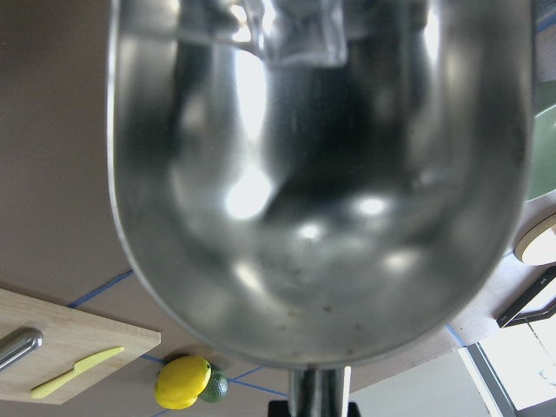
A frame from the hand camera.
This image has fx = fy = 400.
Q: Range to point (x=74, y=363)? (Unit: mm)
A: 553 mm
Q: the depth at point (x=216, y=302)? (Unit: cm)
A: 11.9 cm
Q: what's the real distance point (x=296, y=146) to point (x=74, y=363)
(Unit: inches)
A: 22.1 in
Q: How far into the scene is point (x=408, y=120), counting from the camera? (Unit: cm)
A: 13.4 cm
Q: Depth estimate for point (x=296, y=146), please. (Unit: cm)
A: 13.3 cm
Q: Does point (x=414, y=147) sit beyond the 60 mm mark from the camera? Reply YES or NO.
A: YES
